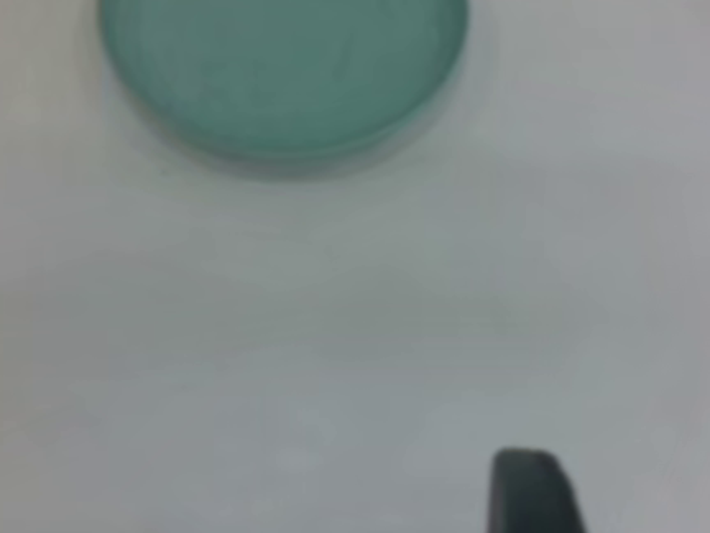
Prompt: From where this photo was taken, how far away is the point at (186, 35) (centimeters)? Round it. Reply in plain English.
Response: Estimated at 54 cm.

Prompt: how about the point at (216, 267), is it farther than 30 cm from the camera
Response: Yes

Prompt: Now find how far the point at (635, 423) is from the point at (314, 484). Answer in centimeters. Round it. Reply in plain English.
Response: Looks like 15 cm.

Prompt: Distance of the point at (516, 245) from the lens (centimeters)? Round it. Reply in plain English.
Response: It's about 50 cm away.

Prompt: Say the depth of the point at (314, 484). Answer in centimeters. Round it. Reply in plain English.
Response: About 44 cm from the camera.

Prompt: Please compute the straight-line distance between the point at (186, 35) and the point at (516, 245). Answer in centimeters. Round it. Reply in plain English.
Response: Looks like 21 cm.

Prompt: how far away is the point at (76, 334) from the point at (216, 267)
Answer in centimeters. Round it. Reply in plain English.
Response: 7 cm or so.

